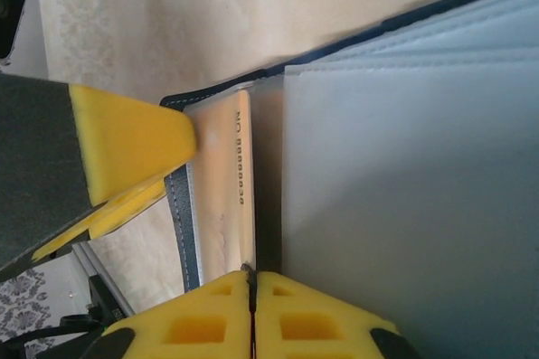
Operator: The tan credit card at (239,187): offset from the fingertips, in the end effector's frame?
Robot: left 0.4 cm, up 2.2 cm and forward 1.5 cm
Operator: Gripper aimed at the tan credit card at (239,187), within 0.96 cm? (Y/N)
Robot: N
